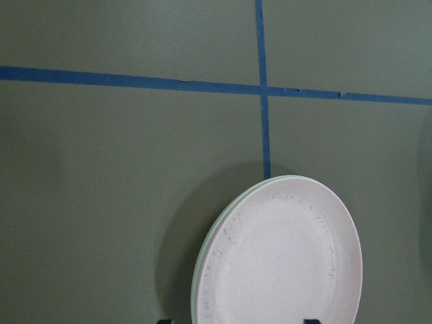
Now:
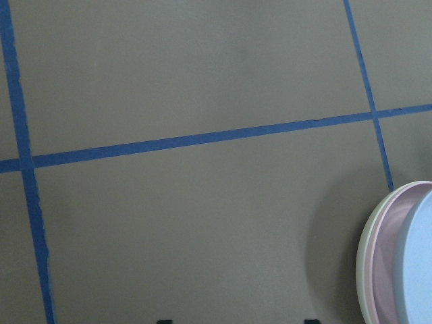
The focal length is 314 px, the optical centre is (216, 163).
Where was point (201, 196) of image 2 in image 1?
out of view
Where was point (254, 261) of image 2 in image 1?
[52, 247]
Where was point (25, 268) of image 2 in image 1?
out of view
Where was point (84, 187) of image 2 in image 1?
out of view
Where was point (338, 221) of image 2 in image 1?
[188, 209]
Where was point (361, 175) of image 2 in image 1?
[231, 158]
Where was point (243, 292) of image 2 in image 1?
[28, 284]
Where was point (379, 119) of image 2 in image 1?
[269, 96]
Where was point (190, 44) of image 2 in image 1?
out of view
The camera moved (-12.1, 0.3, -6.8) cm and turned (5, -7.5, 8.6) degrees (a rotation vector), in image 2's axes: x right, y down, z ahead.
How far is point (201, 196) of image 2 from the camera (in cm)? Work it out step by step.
Same point in image 1: out of view, so can't triangulate
Depth ≈ 30.8 cm
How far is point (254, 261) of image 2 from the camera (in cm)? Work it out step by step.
Same point in image 1: (52, 247)
Lens distortion: small
Corrected for the turn = (52, 247) rotated by (-5, 7.5, -8.6) degrees = (113, 292)
Shift in x = 113 - 254 = -141 px
Pixels from centre = 113 - 216 = -103 px
Depth = (focal length · move right - pixels from centre · move ahead) / shift = (314 · (-12.1) - (-103) · (-6.8)) / (-141) = (-3799.4 - 700.4) / (-141) = -4499.8 / (-141) = 31.9 cm
